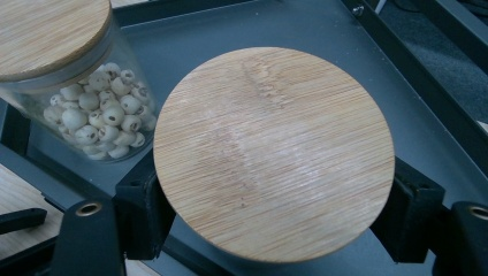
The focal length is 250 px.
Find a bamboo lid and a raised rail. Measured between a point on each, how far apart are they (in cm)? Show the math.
Bamboo lid: at (276, 150), depth ~ 6.0 cm
Raised rail: at (425, 74), depth ~ 18.4 cm
Difference across the image ~ 13.6 cm
Depth difference = 18.4 - 6.0 = 12.4 cm
Distance = sqrt(difference across the image**2 + depth difference**2) = sqrt(13.6**2 + 12.4**2) = 18.4 cm
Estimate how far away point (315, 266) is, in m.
0.137
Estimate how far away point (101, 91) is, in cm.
12.2
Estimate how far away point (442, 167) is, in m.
0.162
